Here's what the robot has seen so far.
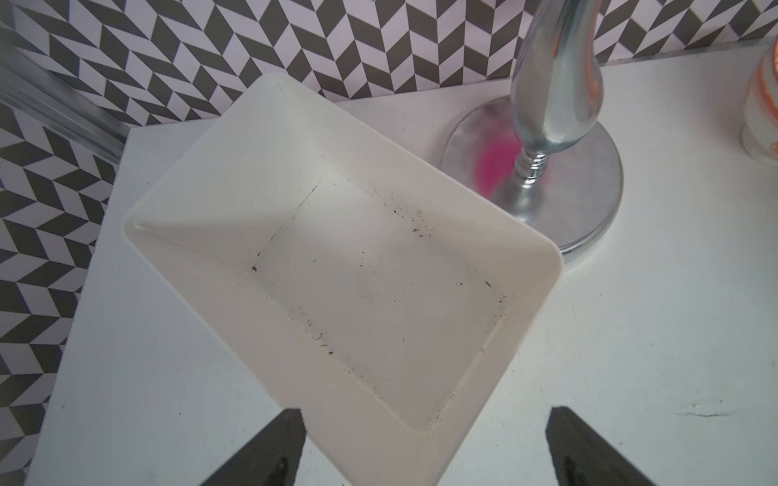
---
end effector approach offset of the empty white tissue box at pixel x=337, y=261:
158 millimetres
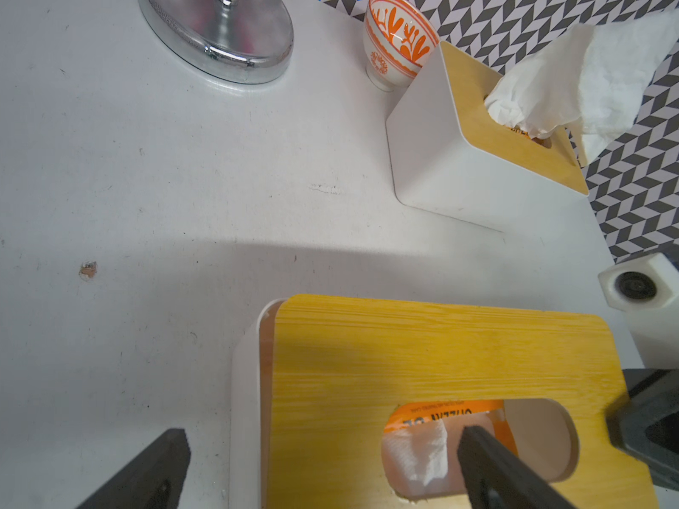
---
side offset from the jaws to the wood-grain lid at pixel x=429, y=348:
right by 59 millimetres
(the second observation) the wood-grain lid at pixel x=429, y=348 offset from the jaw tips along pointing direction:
50 millimetres
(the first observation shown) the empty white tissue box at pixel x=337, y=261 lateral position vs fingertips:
left by 68 millimetres
